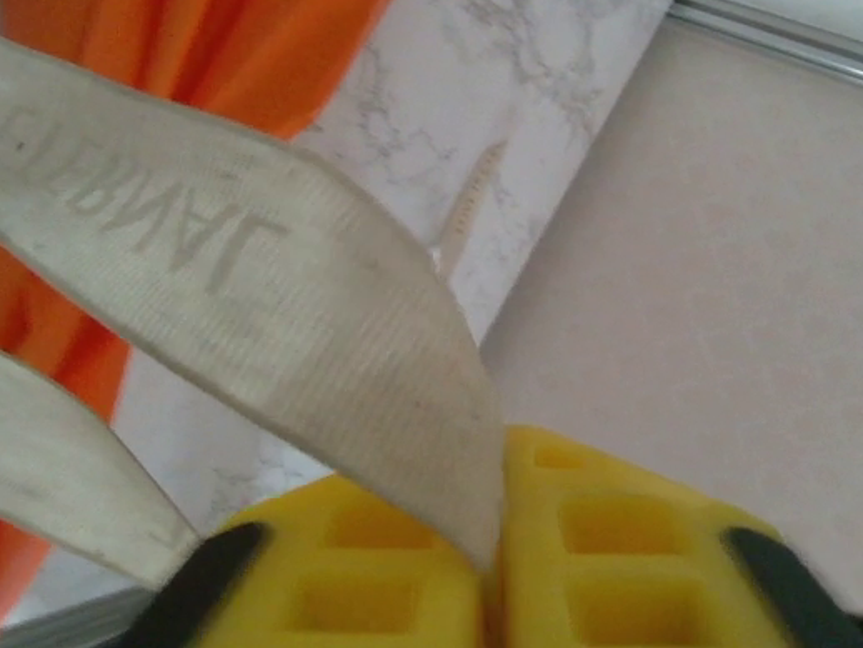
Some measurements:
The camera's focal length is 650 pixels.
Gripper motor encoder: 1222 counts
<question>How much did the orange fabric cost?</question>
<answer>I can't tell the fabric's price from a photo.</answer>
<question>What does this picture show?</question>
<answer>A yellow gripper holds a cream ribbon with lettering on it, near bright orange fabric and a marble-patterned surface.</answer>
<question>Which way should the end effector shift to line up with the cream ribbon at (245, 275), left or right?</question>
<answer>left</answer>
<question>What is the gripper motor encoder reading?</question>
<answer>1222 counts</answer>
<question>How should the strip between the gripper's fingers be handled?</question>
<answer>Grip it flat and avoid twisting it.</answer>
